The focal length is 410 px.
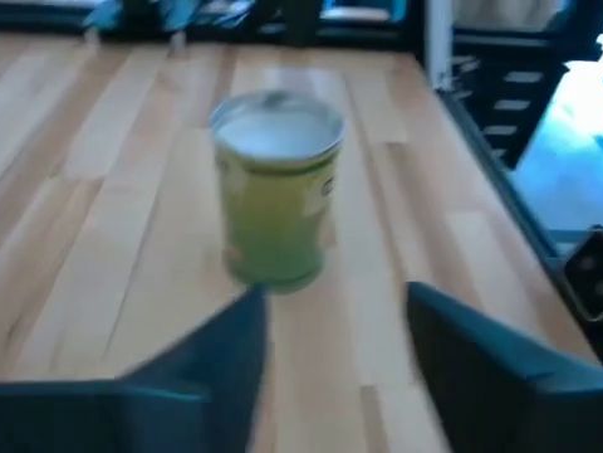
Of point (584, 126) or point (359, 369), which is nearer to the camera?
point (359, 369)

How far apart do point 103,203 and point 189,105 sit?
6.20 inches

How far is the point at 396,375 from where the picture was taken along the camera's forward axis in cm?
21.6

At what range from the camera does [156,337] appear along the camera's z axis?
223 mm

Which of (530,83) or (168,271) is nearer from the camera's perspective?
(168,271)

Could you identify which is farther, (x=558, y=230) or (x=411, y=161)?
(x=558, y=230)

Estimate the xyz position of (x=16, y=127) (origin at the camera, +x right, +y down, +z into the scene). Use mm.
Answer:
(-256, -89, 362)

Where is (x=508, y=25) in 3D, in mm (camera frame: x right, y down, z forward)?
(309, -300, 608)

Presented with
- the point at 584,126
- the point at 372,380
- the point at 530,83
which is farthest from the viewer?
the point at 584,126

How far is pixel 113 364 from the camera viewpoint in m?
0.210

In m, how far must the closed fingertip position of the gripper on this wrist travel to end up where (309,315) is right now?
0.135

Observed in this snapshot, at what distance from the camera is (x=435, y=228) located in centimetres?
30.3

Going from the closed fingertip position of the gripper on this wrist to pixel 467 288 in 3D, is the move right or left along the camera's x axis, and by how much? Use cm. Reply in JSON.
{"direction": "right", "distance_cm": 9.8}

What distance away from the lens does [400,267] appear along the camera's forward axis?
0.272m

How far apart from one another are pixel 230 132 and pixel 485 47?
502 millimetres

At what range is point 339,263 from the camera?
0.890 feet

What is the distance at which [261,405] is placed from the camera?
0.200 metres

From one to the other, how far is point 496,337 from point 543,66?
0.638 m

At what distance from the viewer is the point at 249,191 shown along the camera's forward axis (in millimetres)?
201

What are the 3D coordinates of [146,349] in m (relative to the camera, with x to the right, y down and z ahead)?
(-0.084, 0.066, 0.217)

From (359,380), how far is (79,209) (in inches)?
8.91

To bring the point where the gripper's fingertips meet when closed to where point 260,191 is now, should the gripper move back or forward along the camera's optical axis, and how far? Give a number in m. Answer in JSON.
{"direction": "forward", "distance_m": 0.090}

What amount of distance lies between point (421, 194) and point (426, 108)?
154mm

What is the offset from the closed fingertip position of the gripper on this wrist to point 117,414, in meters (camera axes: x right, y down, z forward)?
(-0.026, -0.003, -0.074)

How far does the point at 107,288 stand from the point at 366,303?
15.7 cm

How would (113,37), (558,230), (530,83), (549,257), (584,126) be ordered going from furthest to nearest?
(584,126), (558,230), (530,83), (113,37), (549,257)

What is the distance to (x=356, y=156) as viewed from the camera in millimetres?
364
